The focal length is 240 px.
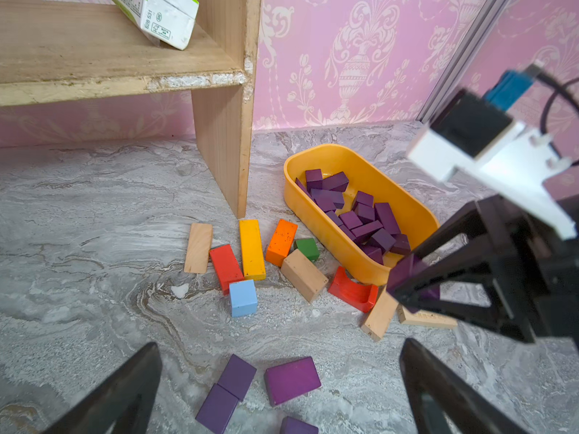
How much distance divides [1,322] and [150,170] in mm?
259

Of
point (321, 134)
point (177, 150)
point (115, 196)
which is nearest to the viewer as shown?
point (115, 196)

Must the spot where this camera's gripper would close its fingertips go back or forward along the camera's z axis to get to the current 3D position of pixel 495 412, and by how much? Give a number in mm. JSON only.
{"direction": "back", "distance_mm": 33}

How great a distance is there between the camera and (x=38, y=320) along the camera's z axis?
25.9cm

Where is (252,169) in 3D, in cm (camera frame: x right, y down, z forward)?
(-7.5, -8.9, 48.0)

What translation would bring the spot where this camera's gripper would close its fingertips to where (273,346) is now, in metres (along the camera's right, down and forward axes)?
(-0.016, 0.094, 0.194)

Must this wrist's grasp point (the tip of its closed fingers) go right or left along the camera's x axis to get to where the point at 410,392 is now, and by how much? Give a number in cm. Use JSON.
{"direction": "right", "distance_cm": 4.7}

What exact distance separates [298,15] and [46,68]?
428mm

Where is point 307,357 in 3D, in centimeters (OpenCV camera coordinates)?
(2.0, 15.3, 28.7)

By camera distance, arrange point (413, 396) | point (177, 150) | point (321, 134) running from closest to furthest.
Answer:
point (413, 396) → point (177, 150) → point (321, 134)

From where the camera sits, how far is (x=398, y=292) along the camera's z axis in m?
0.20

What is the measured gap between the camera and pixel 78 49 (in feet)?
0.67

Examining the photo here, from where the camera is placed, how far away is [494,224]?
16.3cm

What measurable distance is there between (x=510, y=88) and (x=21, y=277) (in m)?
0.48

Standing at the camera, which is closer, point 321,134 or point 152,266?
point 152,266

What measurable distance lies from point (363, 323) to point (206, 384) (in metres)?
0.20

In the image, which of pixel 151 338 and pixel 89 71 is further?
pixel 151 338

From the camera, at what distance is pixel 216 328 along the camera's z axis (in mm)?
289

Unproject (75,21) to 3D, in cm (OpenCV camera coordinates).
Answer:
(-22.0, -18.8, 23.9)

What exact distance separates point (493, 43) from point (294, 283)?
0.76 meters

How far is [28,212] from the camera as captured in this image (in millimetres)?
333

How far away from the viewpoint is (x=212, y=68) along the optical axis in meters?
0.23

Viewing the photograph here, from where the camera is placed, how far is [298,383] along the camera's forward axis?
0.850ft

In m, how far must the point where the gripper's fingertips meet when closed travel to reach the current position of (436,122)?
0.14

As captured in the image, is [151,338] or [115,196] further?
[115,196]

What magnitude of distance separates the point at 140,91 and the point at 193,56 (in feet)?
0.22

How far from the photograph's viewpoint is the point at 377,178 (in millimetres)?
439
